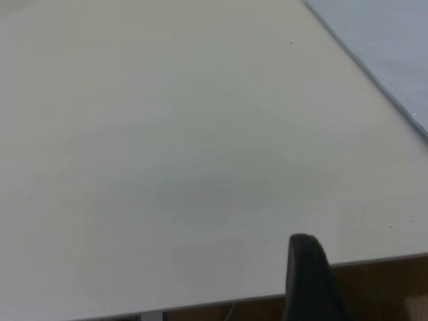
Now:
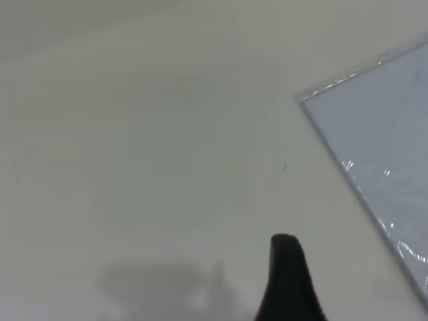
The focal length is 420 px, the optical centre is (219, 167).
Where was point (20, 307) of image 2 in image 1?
[76, 138]
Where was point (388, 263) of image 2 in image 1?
[384, 103]
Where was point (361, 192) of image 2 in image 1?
[357, 53]
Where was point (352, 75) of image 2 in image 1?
out of view
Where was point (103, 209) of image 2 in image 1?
[141, 73]
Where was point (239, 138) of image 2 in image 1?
[251, 22]
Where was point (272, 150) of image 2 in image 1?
[279, 29]
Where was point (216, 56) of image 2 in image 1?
out of view
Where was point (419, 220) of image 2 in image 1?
[410, 70]
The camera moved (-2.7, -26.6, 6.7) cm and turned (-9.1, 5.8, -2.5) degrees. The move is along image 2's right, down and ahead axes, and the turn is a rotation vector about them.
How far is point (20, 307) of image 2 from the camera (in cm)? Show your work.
Match in image 1: (76, 138)
Lens distortion: small
With the camera's turn undone = (76, 138) rotated by (9.1, -5.8, 2.5) degrees = (25, 59)
Disparity in y = 59 - 307 = -248 px
Pixels from centre = 59 - 167 = -108 px
Depth = (focal length · move down - pixels from centre · move ahead) / disparity = (420 · (-26.6) - (-108) · 6.7) / (-248) = (-11172 - (-723.6)) / (-248) = -10448.4 / (-248) = 42.1 cm
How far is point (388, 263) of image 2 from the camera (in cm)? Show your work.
Match in image 1: (384, 103)
Lens distortion: small
With the camera's turn undone = (384, 103) rotated by (9.1, -5.8, 2.5) degrees = (346, 42)
Disparity in y = 42 - 263 = -221 px
Pixels from centre = 42 - 167 = -125 px
Depth = (focal length · move down - pixels from centre · move ahead) / disparity = (420 · (-26.6) - (-125) · 6.7) / (-221) = (-11172 - (-837.5)) / (-221) = -10334.5 / (-221) = 46.8 cm
